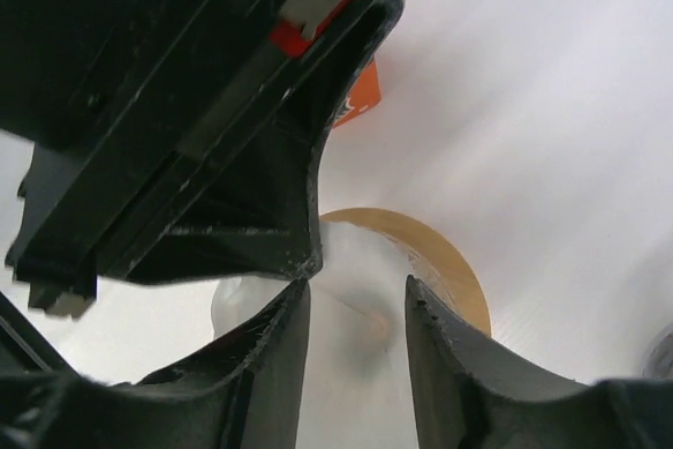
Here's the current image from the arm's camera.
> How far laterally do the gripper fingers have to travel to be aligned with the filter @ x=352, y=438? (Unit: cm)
Left 0.3 centimetres.
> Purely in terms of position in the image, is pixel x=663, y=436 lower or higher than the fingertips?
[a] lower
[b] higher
[a] lower
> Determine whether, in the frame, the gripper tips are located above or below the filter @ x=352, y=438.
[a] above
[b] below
[a] above
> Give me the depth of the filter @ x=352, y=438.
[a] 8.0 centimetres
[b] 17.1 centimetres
[b] 17.1 centimetres
